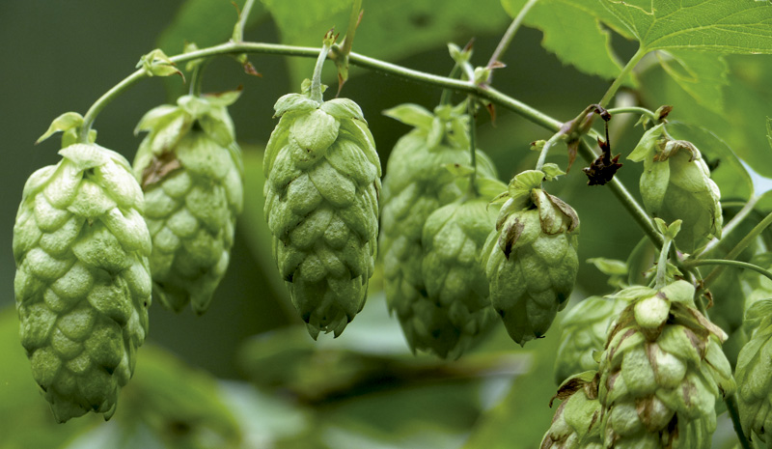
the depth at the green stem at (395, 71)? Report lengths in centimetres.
22.3
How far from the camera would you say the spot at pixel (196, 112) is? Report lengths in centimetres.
23.9
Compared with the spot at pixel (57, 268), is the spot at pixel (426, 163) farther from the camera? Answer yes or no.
yes
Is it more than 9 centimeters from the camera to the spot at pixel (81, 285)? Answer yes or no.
yes
